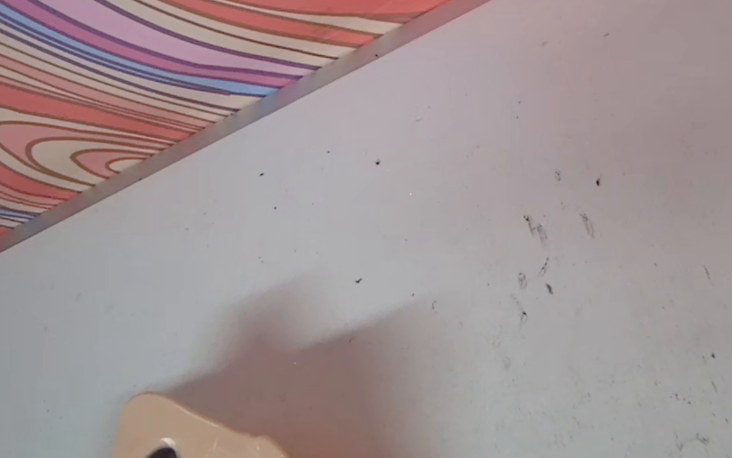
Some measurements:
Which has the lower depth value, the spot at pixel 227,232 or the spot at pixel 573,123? spot at pixel 573,123
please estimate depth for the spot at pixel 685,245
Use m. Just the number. 0.249
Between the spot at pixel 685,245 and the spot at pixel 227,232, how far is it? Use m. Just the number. 0.300
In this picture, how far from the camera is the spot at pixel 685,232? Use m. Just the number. 0.251
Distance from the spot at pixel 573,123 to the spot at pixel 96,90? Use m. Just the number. 0.376
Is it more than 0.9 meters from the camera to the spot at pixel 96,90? No.
